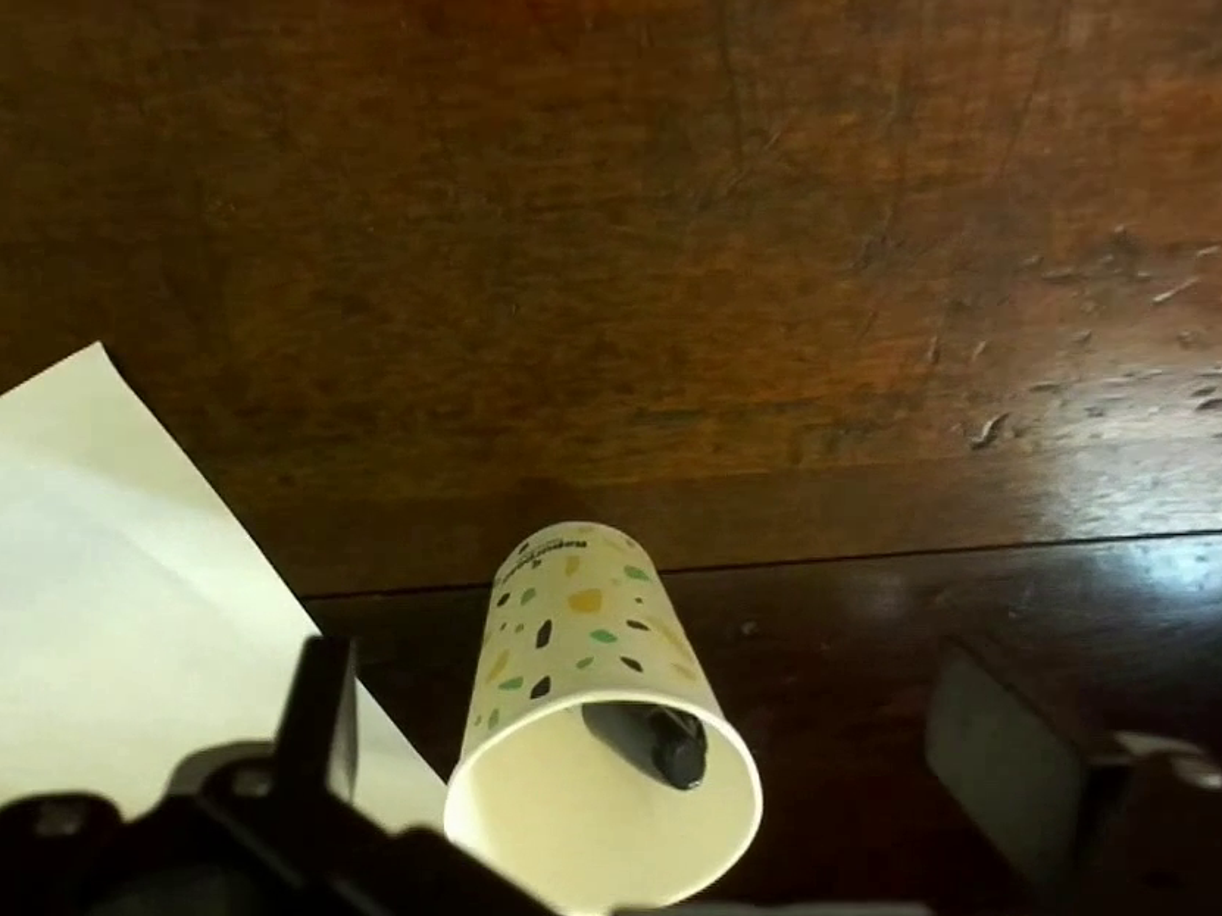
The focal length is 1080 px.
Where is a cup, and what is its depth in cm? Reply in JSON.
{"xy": [578, 813], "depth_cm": 34.6}
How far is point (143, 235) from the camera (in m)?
0.331
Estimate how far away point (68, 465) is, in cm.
37.7
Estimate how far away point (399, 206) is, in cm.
32.3
